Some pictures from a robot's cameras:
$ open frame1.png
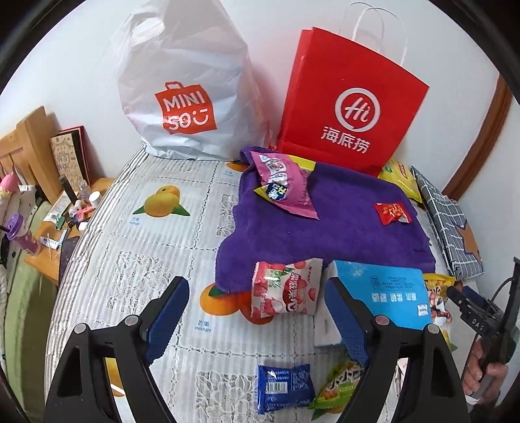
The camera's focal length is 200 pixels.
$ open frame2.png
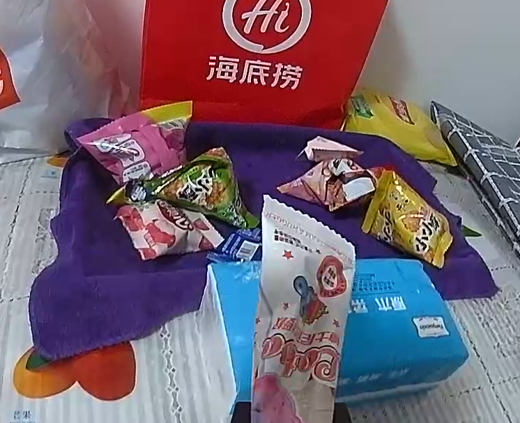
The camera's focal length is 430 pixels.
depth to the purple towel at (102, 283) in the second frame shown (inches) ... 10.0
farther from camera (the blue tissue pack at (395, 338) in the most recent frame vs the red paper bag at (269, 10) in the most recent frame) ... red paper bag
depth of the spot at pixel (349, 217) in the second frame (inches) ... 16.0
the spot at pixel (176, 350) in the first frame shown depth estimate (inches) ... 6.4
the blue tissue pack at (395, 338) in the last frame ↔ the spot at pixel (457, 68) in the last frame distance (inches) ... 20.8
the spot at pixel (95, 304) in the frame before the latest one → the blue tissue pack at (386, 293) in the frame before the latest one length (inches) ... 13.0
